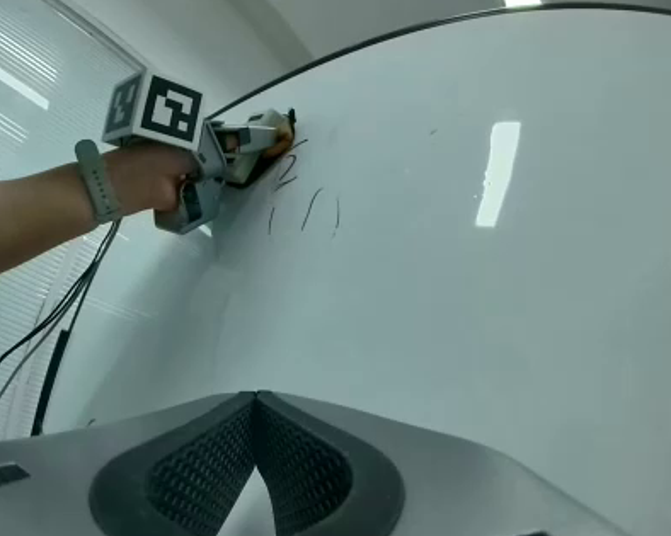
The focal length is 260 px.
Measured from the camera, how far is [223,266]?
0.249 meters

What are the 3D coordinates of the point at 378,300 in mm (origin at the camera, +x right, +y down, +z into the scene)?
(29, 22, 176)

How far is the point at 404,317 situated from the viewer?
0.164 metres

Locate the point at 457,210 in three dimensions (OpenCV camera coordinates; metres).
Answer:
(0.088, -0.040, 0.181)

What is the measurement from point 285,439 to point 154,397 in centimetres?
21.7

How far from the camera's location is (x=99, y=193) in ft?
0.526

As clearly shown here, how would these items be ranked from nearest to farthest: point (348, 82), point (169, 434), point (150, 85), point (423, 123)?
1. point (169, 434)
2. point (150, 85)
3. point (423, 123)
4. point (348, 82)

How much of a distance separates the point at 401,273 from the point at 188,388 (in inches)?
8.01

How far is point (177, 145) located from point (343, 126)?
0.592ft

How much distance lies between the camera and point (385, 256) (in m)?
0.188

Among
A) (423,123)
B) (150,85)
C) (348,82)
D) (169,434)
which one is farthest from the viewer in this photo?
(348,82)

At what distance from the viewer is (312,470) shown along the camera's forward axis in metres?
0.069

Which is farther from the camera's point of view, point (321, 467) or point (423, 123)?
point (423, 123)

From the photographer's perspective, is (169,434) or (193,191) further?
(193,191)

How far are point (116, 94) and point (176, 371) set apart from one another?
288 millimetres

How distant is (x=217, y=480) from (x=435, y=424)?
112mm

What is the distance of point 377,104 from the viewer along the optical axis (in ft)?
0.879

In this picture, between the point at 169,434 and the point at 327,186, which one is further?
the point at 327,186

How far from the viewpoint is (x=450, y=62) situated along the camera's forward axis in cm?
25.2

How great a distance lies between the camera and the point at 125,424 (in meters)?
0.055

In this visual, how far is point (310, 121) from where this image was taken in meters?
0.307

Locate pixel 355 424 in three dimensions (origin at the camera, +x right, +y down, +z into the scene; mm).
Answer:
(8, 51, 78)

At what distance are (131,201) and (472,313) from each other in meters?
0.282
